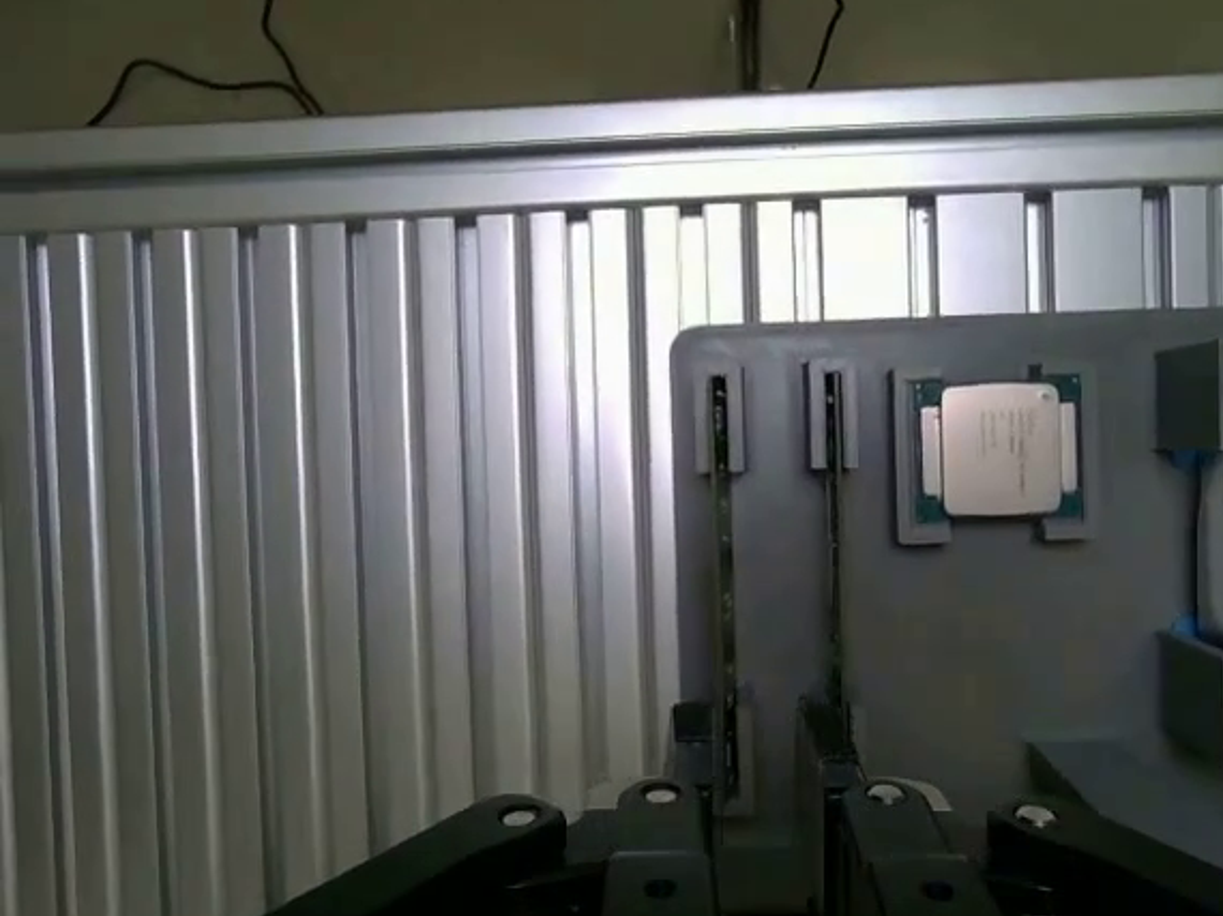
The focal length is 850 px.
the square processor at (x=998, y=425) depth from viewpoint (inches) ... 10.6
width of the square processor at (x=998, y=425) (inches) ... 1.5
